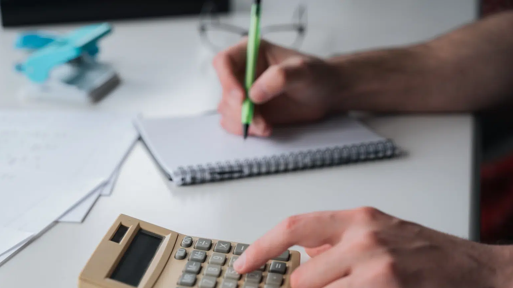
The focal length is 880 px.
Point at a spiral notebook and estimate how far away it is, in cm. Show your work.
Location: (254, 153)
Opposite edges: (150, 149), (395, 147)
Span in pixels = √((395 - 150)² + (149 - 147)²) = 245 px
Actual span ≈ 19.2 cm
Distance from the camera = focal length × actual span / span in pixels = 880 × 19.2 / 245 = 69.0 cm
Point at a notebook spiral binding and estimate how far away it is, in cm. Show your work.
Location: (285, 163)
Opposite edges: (172, 176), (397, 147)
Span in pixels = √((397 - 172)² + (176 - 147)²) = 227 px
Actual span ≈ 17.2 cm
Distance from the camera = focal length × actual span / span in pixels = 880 × 17.2 / 227 = 66.7 cm
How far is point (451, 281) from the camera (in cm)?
51.8
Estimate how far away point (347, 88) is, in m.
0.73
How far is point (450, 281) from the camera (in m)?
0.52
